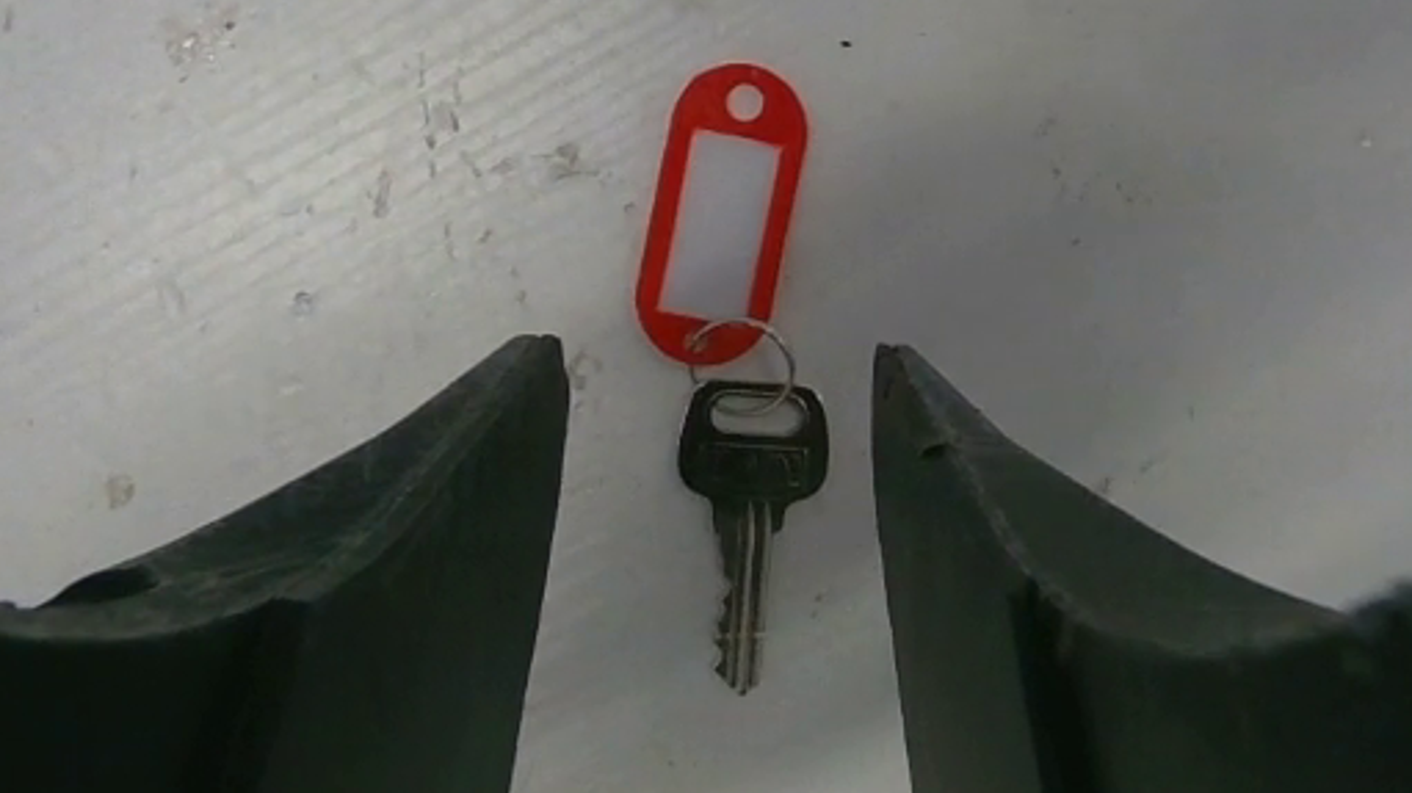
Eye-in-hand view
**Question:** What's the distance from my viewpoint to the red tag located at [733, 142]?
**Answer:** The distance from the camera to the red tag located at [733, 142] is 19 cm.

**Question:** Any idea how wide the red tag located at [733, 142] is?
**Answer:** The true width of the red tag located at [733, 142] is 2 cm.

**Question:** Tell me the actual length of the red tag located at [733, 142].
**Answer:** From one end to the other, the red tag located at [733, 142] is roughly 5 cm.

